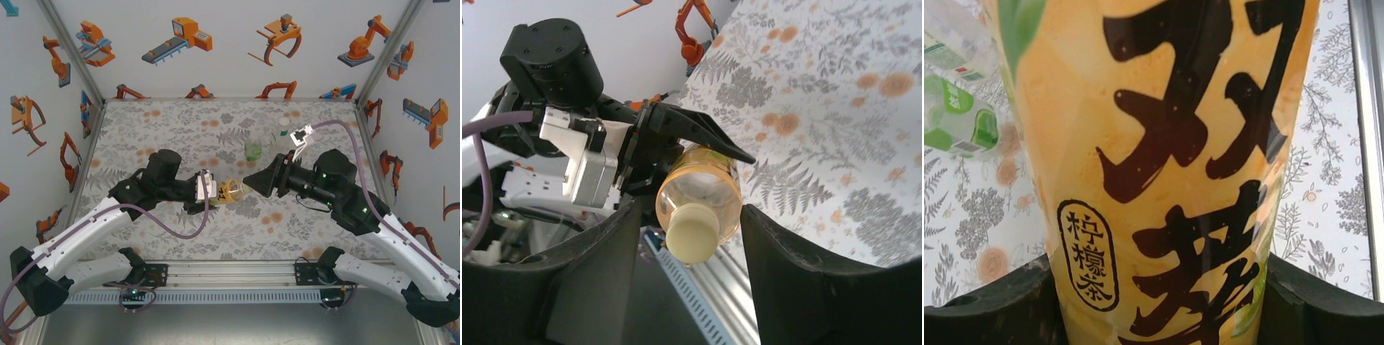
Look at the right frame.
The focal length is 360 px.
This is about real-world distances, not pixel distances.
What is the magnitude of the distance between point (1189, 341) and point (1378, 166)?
0.307 meters

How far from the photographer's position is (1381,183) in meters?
0.308

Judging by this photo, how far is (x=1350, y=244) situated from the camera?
304 mm

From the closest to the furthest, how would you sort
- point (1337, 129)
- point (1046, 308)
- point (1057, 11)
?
point (1057, 11)
point (1046, 308)
point (1337, 129)

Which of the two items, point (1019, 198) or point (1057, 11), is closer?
point (1057, 11)

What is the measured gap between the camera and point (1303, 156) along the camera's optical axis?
0.330 m

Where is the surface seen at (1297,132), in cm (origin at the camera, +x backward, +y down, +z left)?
(-33.5, -3.8, -13.5)

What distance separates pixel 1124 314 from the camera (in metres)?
0.072

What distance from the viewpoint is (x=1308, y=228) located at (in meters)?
0.316

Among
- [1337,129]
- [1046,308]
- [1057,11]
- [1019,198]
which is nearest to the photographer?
[1057,11]

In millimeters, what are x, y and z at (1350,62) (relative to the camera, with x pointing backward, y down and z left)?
(-337, -104, -186)

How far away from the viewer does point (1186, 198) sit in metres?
0.061

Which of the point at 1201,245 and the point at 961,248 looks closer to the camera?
the point at 1201,245

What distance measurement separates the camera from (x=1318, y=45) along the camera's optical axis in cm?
34.8

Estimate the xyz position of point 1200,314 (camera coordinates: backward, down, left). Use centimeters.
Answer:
(-7.2, 2.9, -1.0)

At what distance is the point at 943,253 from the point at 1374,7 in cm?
52.7

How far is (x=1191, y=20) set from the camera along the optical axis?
0.051 m

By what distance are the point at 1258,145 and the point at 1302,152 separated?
29.4 cm

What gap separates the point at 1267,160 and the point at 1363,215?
29.3 cm

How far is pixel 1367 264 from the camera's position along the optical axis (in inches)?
11.67

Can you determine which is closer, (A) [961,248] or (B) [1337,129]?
(B) [1337,129]

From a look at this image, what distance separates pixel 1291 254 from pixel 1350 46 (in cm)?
20.5
